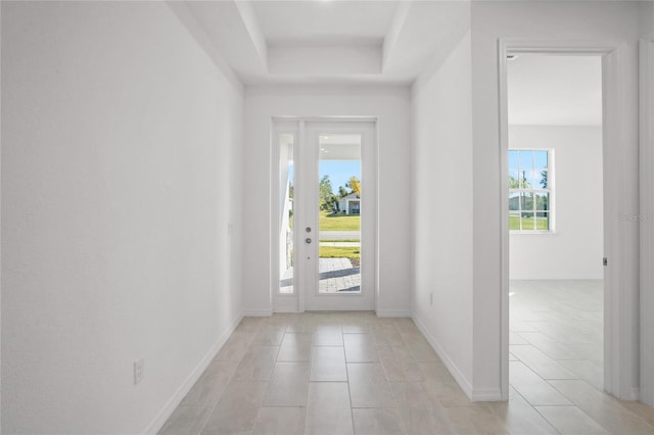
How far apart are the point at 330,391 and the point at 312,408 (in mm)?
235

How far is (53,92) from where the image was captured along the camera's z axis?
4.16 feet

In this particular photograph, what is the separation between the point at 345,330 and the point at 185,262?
187 cm

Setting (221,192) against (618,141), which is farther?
(221,192)

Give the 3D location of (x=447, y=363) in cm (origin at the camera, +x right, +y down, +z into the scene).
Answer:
(95, 115, 286)

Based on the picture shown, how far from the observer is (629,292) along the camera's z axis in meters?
2.33

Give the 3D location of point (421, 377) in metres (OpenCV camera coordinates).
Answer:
(0.70, 1.18, 2.66)

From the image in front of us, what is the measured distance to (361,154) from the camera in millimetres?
4348

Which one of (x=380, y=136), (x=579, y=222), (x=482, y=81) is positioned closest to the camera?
(x=482, y=81)

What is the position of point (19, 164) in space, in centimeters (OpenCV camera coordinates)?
(-97, -17, 114)

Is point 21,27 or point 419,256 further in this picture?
point 419,256

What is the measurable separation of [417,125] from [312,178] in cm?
136

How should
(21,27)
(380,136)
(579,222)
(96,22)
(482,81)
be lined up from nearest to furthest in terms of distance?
(21,27) → (96,22) → (482,81) → (380,136) → (579,222)

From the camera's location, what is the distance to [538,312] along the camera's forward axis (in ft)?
14.3

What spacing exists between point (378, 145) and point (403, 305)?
1881 millimetres

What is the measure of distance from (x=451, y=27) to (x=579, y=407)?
8.92 feet

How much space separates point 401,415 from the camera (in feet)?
7.06

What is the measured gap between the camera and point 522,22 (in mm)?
2352

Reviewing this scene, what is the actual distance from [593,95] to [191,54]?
17.0ft

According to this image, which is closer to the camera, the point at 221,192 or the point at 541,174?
the point at 221,192

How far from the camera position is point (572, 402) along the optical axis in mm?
2279

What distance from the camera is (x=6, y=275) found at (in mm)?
1087

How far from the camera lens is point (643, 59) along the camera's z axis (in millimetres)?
2307
